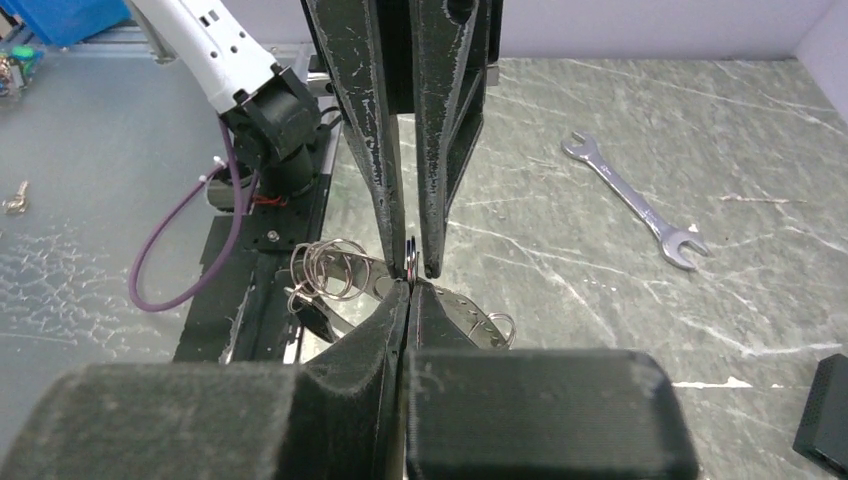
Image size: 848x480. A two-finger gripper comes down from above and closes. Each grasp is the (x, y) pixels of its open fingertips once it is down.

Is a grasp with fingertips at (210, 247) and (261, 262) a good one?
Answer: No

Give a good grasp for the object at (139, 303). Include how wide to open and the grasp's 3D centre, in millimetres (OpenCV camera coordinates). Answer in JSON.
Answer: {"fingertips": [[145, 330], [171, 292]], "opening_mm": 42, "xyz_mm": [-270, 72, 426]}

